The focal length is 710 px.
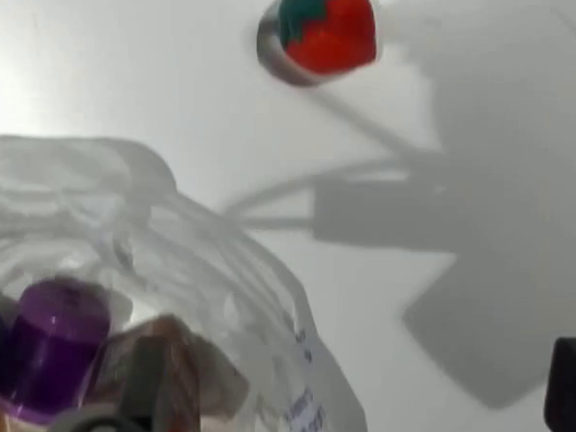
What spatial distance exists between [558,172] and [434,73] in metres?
0.09

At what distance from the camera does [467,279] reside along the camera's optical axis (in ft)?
1.29

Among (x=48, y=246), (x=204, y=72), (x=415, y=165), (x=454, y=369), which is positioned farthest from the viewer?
(x=454, y=369)

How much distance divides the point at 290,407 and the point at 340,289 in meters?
0.08

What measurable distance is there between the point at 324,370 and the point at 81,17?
8.77 inches

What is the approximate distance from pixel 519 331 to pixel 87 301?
0.24 meters

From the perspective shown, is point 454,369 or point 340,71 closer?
point 340,71

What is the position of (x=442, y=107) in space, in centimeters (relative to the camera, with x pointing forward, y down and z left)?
(37.2, -5.4, -7.7)

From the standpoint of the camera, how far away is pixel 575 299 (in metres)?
0.40

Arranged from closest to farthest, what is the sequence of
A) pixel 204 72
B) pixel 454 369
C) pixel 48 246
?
pixel 48 246, pixel 204 72, pixel 454 369

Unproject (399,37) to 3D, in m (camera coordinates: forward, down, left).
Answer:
(0.362, -0.087, -0.054)

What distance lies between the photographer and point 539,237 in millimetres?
393

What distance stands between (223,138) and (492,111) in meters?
0.14

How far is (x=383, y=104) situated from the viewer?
36.7cm

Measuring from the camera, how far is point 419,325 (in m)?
0.39

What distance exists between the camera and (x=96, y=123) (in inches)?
13.78

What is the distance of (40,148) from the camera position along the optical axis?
12.83 inches

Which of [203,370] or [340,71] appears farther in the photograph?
[203,370]

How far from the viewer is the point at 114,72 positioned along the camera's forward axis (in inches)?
13.64

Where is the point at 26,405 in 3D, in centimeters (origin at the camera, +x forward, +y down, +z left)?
(32.6, 9.1, 12.5)

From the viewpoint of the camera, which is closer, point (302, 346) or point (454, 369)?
point (302, 346)

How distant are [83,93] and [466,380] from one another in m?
0.26

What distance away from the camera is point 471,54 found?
36.8 centimetres
